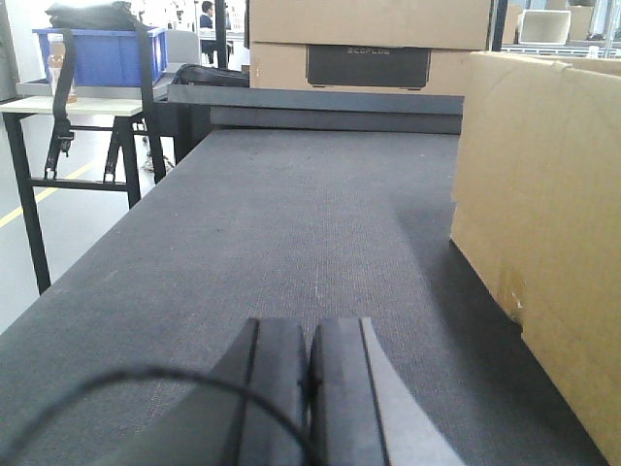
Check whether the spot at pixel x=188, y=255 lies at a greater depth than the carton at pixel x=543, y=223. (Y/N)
Y
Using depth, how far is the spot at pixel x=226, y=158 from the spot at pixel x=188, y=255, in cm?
The spot at pixel x=226, y=158 and the spot at pixel x=188, y=255 sit about 36.4cm from each other.
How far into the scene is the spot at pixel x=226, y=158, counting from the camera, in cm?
The camera is separated from the spot at pixel x=226, y=158 by 81.4cm.
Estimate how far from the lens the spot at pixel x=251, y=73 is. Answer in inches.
Seen from the camera, the spot at pixel x=251, y=73 lies at a depth of 39.2in.
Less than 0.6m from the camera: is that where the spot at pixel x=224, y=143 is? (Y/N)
N
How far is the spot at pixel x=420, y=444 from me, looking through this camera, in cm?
The spot at pixel x=420, y=444 sits 6.9cm from the camera.
